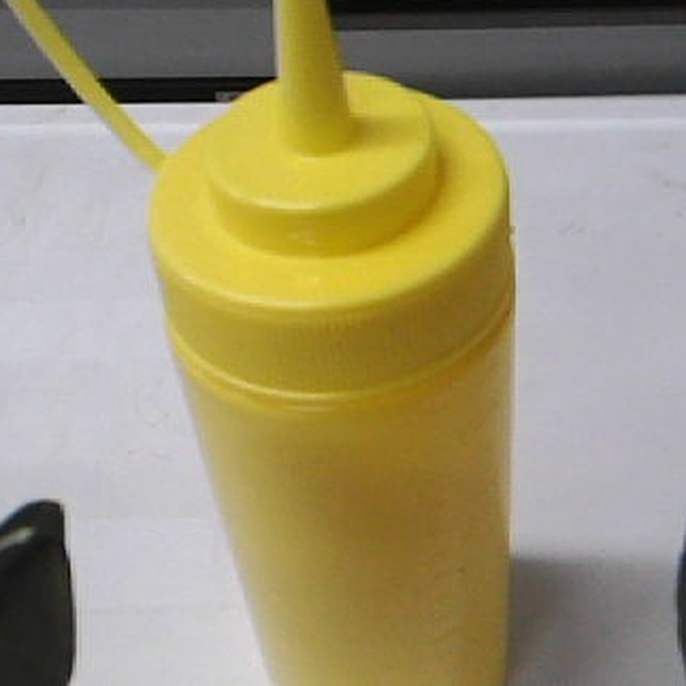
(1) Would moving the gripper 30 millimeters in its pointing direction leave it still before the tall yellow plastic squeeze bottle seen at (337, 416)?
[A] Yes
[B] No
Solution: [A] Yes
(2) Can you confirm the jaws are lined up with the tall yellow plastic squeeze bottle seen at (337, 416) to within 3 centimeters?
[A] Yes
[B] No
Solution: [A] Yes
